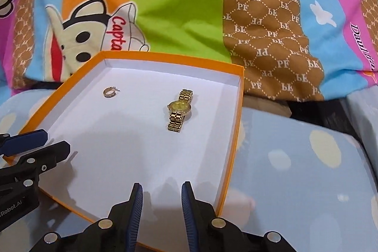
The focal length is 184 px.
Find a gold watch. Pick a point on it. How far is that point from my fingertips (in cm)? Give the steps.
Where the fingertips would meet: pixel (165, 194), depth ≈ 12.9 cm
Gold watch: pixel (179, 109), depth ≈ 17.8 cm
Forward = object depth − fingertip depth = 17.8 − 12.9 = 4.9 cm
Right of the fingertips ≈ 1.4 cm
Down from the fingertips ≈ -7.0 cm
Straight-line distance = √(forward² + right² + down²) = √(4.9² + 1.4² + (-7.0)²) = 8.7 cm
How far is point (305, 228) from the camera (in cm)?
10.4
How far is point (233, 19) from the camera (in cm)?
21.9
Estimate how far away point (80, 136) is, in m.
0.180
